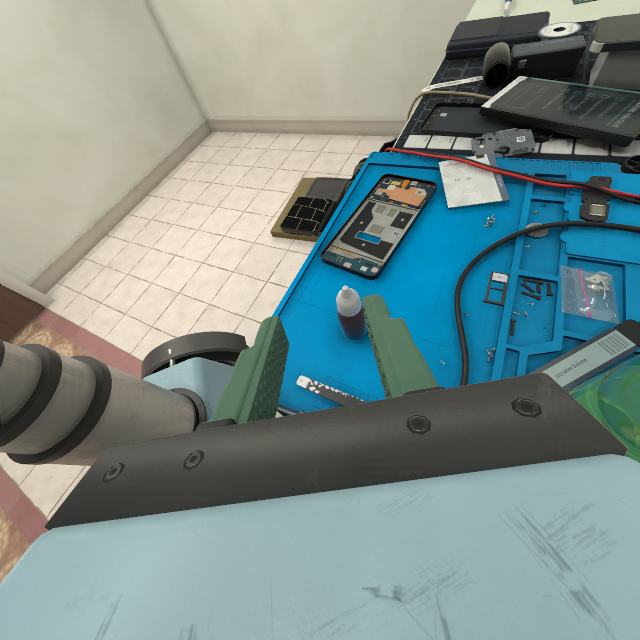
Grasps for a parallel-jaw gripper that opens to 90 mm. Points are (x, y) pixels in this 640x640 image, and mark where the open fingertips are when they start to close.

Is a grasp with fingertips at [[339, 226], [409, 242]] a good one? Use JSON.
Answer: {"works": true}

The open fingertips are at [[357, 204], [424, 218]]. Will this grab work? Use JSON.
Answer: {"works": true}

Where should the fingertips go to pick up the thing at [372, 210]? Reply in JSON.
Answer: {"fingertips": [[351, 212], [414, 234]]}

